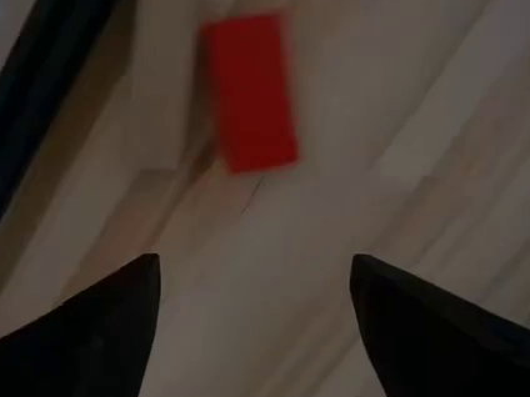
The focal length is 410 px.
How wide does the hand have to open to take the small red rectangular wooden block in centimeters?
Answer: 3.1 cm
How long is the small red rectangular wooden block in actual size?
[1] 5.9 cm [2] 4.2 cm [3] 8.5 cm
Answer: 1
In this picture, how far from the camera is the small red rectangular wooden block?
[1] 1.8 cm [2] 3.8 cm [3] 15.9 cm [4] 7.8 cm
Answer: 3
